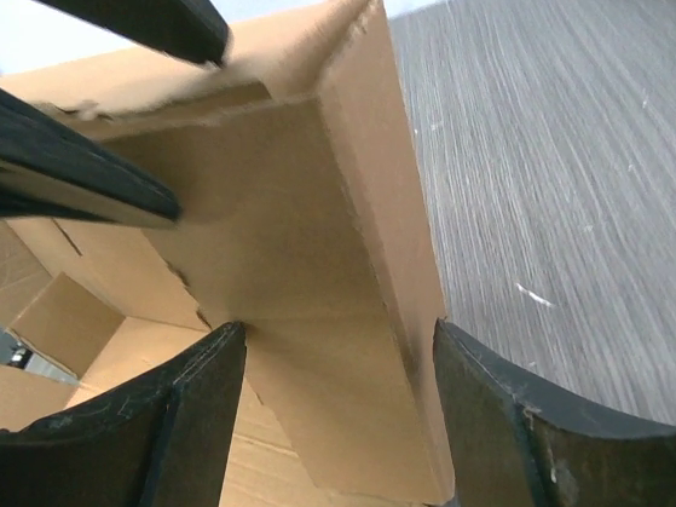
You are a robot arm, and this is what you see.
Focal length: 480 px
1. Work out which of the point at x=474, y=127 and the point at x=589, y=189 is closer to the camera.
The point at x=589, y=189.
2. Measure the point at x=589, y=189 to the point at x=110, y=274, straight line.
Approx. 31.1 cm.
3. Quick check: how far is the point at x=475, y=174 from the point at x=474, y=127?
Approx. 5.6 cm.
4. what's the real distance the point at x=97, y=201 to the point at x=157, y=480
Approx. 5.3 cm.
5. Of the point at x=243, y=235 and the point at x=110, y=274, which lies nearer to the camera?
The point at x=243, y=235.
